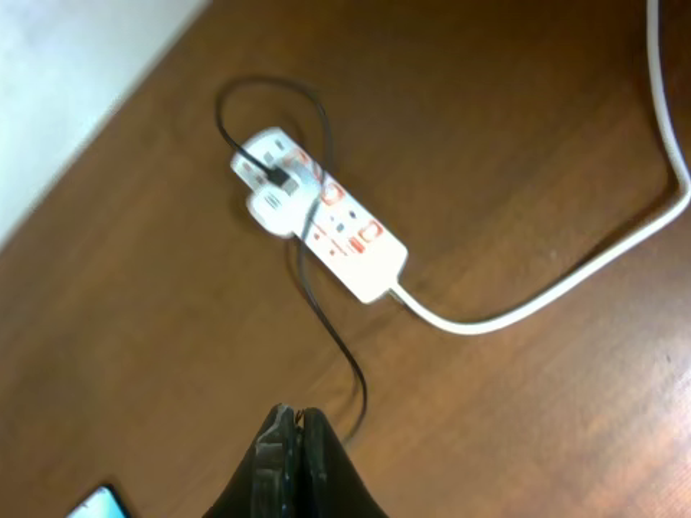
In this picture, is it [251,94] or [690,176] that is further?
[251,94]

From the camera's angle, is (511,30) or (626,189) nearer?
(626,189)

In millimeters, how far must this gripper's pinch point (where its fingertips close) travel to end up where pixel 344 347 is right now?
380

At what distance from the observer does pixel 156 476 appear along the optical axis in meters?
0.491

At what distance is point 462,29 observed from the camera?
0.496 metres

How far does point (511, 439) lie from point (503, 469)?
28 millimetres

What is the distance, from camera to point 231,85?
54.0 centimetres

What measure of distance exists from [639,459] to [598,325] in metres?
0.114

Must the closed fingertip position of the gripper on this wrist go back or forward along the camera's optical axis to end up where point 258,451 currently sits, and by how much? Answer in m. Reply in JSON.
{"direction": "back", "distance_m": 0.024}

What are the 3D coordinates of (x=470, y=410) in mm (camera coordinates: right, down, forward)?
(113, 140, 443)

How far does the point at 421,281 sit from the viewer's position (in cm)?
46.7

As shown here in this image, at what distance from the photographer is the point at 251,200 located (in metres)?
0.453

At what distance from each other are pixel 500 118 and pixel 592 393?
26.7 cm

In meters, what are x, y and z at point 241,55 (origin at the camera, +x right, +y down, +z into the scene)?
(-0.124, -0.242, 0.543)

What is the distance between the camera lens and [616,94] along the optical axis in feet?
1.500

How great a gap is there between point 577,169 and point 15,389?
2.226 ft

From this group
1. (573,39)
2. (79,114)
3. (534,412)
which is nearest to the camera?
(534,412)

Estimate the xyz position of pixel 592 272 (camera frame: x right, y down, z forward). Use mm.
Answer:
(220, 12, 440)

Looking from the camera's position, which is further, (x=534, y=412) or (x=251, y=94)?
(x=251, y=94)

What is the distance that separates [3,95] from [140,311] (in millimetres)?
268

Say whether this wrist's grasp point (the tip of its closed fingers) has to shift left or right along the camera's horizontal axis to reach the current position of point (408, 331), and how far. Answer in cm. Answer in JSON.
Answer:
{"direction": "right", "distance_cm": 6.9}

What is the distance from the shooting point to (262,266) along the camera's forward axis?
0.501 metres

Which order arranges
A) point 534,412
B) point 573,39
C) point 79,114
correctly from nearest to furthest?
point 534,412 < point 573,39 < point 79,114

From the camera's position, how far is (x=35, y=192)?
0.560m

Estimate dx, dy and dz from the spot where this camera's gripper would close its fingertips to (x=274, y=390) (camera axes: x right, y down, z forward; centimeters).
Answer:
(-6.5, 10.2, 38.5)

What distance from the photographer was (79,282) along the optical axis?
1.785 feet
